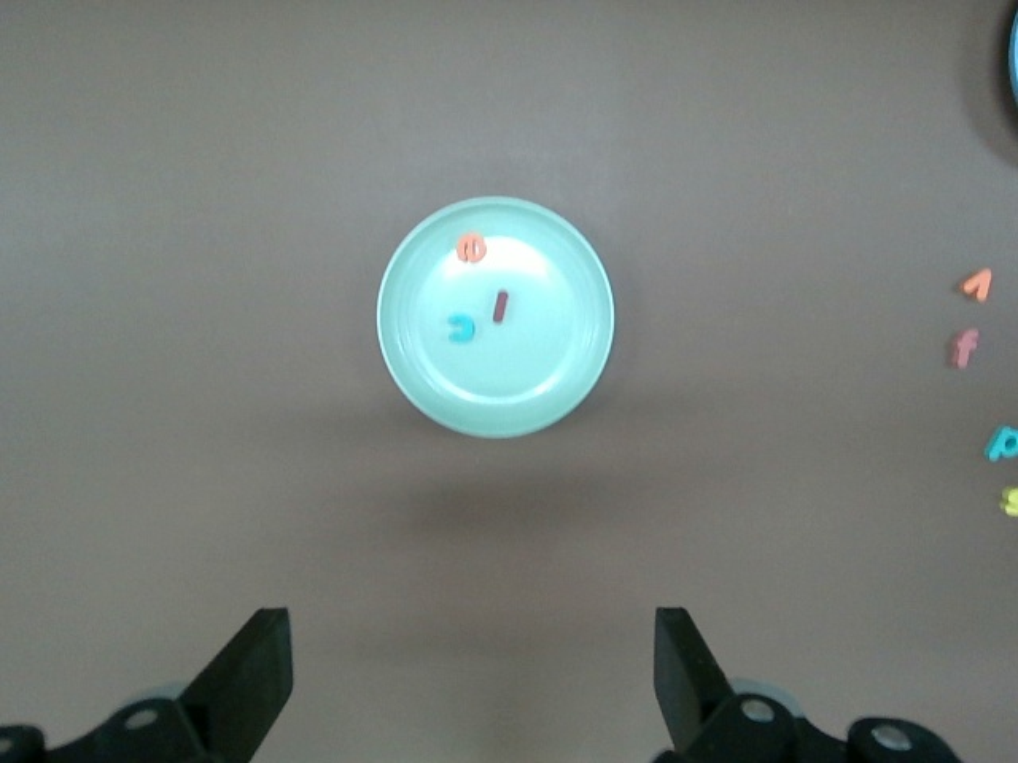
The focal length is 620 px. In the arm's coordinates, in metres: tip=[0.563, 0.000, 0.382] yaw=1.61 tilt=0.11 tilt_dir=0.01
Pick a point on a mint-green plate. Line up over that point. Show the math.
Mint-green plate: pixel (489, 377)
Spot straight below the gripper: (503, 373)
Offset right in the picture ≈ -0.012 m
Offset up in the picture ≈ -0.004 m
Picture right, in the arm's axes = (cos(yaw), sin(yaw)) = (cos(1.61), sin(1.61)) = (-0.039, 0.999)
Picture up, in the arm's axes = (-sin(yaw), cos(yaw)) = (-0.999, -0.039)
Move = offset right * picture right + offset up * picture up = -0.012 * (-0.039, 0.999) + (-0.004) * (-0.999, -0.039) = (0.004, -0.012) m
New position = tip + move = (0.563, 0.000) + (0.004, -0.012) = (0.567, -0.012) m
Length of the move = sqrt(0.004^2 + (-0.012)^2) = 0.013 m
Lined up to begin with (within 0.02 m)? 0.013 < 0.02, so yes
